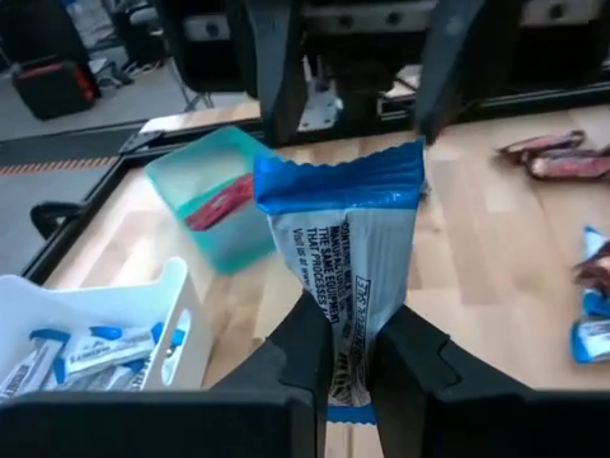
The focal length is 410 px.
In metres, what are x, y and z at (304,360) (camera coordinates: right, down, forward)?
(0.000, 0.021, 0.066)

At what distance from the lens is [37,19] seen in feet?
11.366

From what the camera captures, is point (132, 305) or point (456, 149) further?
point (456, 149)

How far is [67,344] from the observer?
0.369 m

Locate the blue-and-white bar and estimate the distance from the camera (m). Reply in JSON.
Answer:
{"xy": [350, 255], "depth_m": 0.081}

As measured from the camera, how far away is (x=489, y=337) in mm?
305

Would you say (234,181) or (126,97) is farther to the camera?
(126,97)

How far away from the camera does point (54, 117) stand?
3546 millimetres

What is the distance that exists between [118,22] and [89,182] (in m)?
2.262

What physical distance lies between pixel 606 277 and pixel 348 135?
0.365 meters

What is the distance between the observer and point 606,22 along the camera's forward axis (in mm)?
147

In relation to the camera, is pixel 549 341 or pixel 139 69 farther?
pixel 139 69

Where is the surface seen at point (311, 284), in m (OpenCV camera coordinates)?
(0.001, 0.011, 0.084)

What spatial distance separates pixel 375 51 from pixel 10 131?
426.6cm

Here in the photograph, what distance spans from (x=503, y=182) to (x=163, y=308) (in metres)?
0.365

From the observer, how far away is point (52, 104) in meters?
3.480

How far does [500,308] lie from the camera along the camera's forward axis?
1.055 ft

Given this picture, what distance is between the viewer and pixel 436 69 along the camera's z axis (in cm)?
11.9
